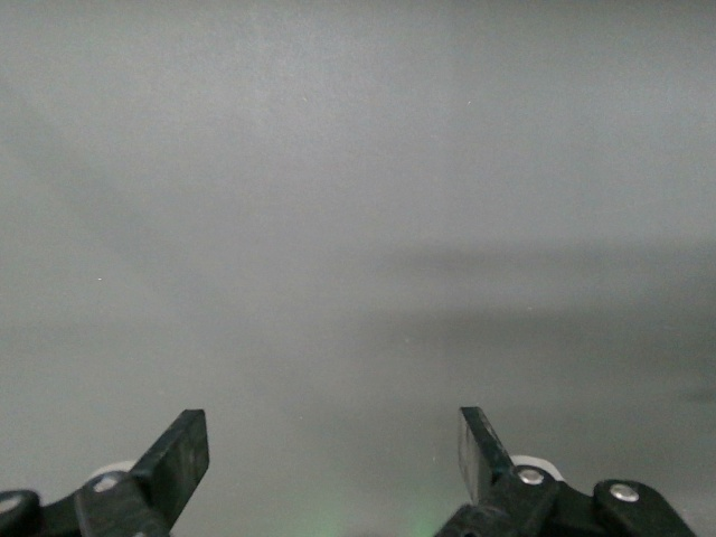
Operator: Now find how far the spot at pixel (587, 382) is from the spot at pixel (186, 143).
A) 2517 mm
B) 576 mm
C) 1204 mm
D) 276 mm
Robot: B
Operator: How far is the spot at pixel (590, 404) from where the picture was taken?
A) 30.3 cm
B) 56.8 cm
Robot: B
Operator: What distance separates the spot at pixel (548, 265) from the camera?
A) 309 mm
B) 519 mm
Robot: B
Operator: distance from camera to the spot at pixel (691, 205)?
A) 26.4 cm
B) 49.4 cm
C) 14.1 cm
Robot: B
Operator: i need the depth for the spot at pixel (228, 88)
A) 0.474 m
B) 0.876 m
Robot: A
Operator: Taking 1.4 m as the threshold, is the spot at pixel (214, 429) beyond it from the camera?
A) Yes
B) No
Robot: B
